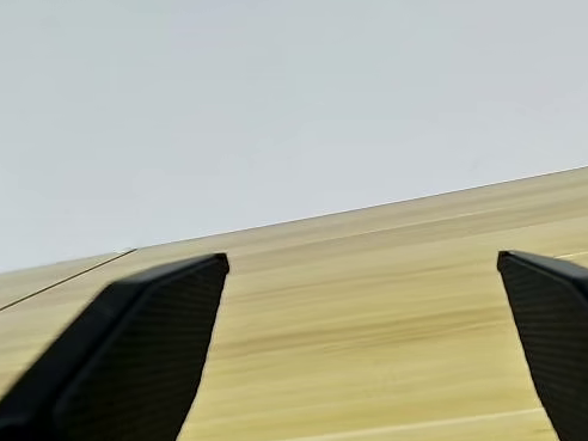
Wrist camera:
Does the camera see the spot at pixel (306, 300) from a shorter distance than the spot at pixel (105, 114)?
yes
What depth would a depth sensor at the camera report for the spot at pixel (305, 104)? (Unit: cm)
I'd estimate 54.7cm.
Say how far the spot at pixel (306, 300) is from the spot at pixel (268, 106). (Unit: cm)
Approximately 32.1cm.
